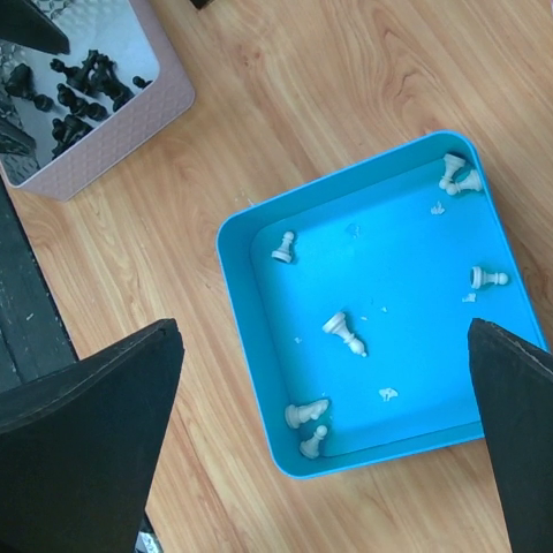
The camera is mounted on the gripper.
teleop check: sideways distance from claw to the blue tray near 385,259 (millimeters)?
right 50
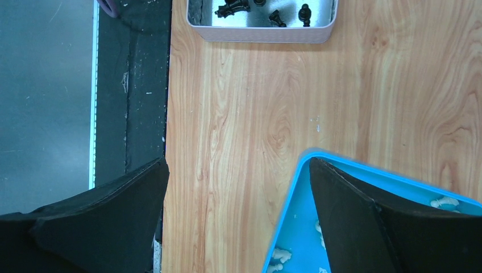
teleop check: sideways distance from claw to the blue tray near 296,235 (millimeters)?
right 82
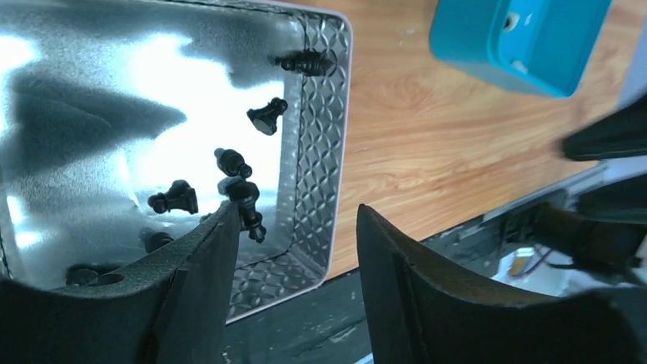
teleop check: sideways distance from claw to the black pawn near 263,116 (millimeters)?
left 22
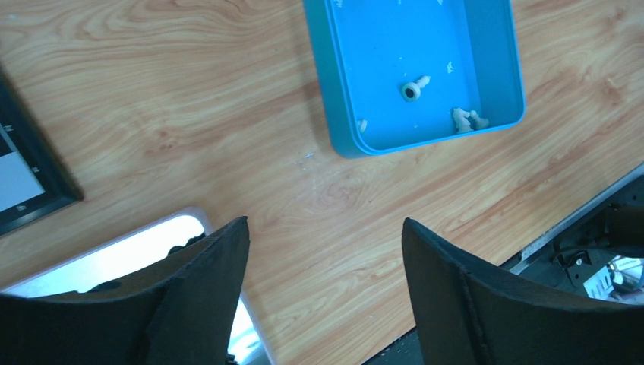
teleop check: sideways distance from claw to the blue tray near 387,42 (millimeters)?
right 61
